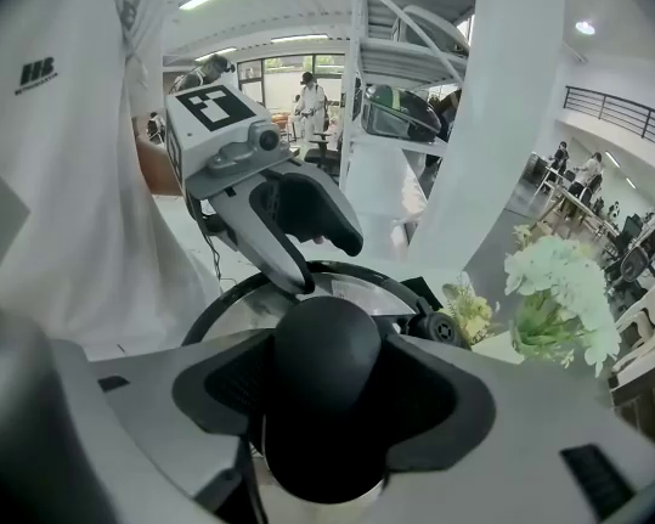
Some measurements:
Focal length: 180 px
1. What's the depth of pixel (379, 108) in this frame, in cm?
65.5 centimeters
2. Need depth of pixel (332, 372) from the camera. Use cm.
8.2 centimeters
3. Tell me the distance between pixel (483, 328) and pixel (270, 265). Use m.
0.460 meters
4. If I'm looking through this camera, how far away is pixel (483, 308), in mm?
356 millimeters
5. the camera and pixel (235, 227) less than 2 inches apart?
no
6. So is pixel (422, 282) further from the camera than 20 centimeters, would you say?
yes
